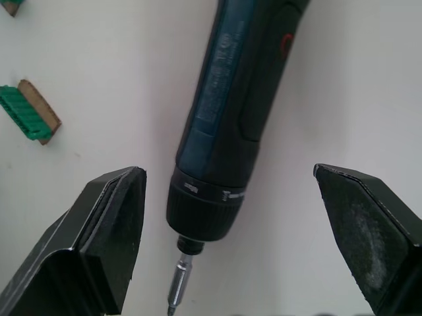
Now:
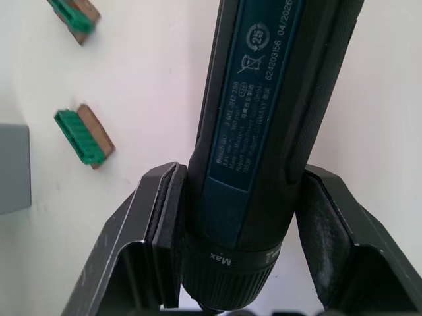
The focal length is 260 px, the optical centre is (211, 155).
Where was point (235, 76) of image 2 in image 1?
moved
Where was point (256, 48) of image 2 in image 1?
moved
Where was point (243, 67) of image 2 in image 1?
moved
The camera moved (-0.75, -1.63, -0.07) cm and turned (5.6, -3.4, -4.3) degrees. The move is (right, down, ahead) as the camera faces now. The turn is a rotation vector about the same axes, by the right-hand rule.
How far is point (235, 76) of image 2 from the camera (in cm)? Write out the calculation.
In image 1: it moved, so can't triangulate
Depth ≈ 6.5 cm
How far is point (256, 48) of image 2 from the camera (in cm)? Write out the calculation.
In image 1: it moved, so can't triangulate
Depth ≈ 6.2 cm
